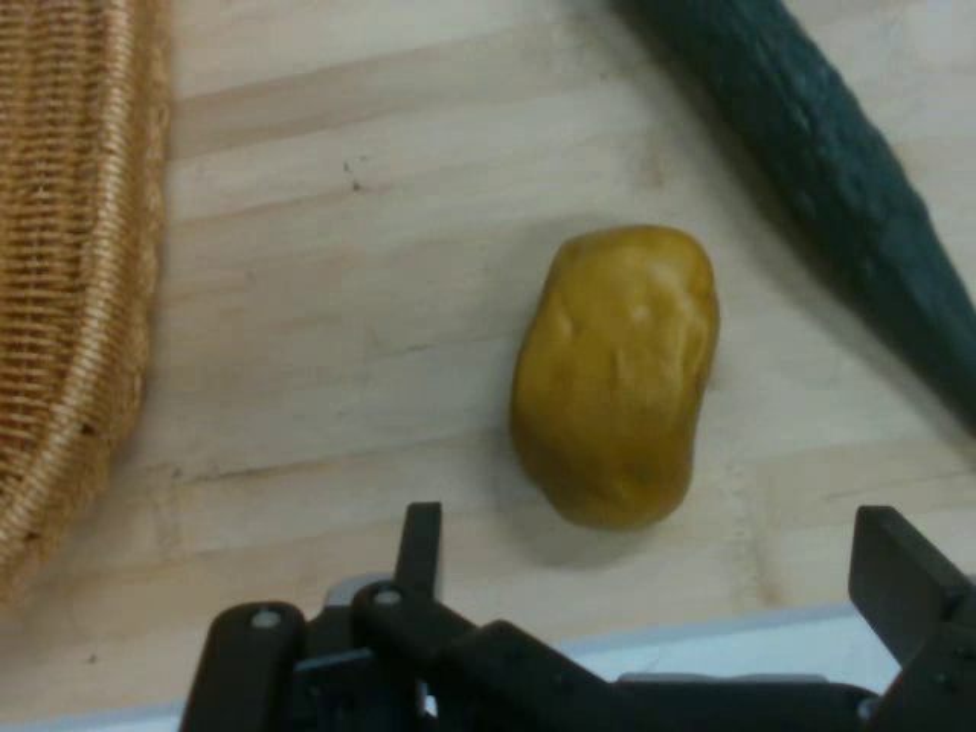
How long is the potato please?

0.090m

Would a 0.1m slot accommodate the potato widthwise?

yes

